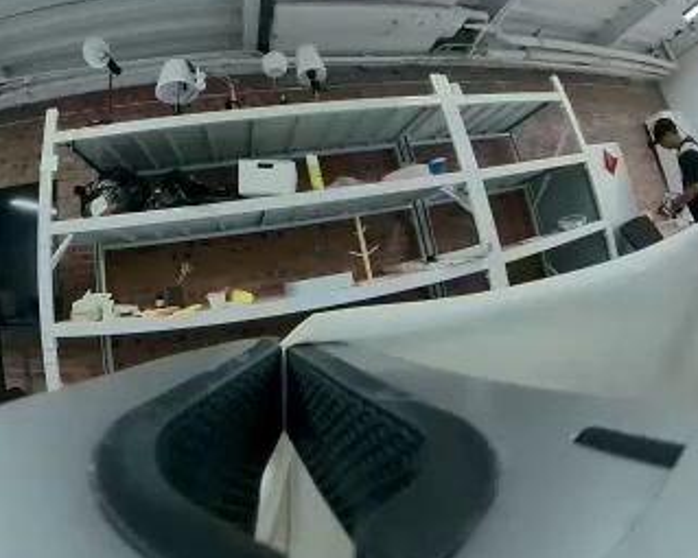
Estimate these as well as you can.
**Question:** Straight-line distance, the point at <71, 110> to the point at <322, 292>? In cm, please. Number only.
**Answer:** 200

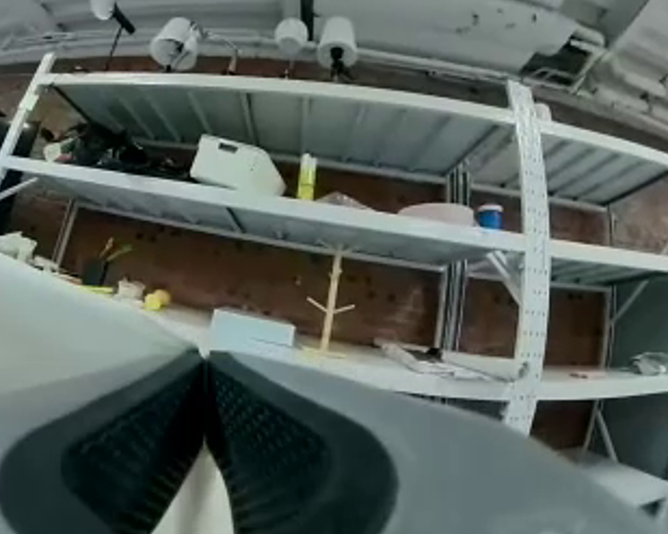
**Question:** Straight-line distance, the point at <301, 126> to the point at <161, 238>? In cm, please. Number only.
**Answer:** 89

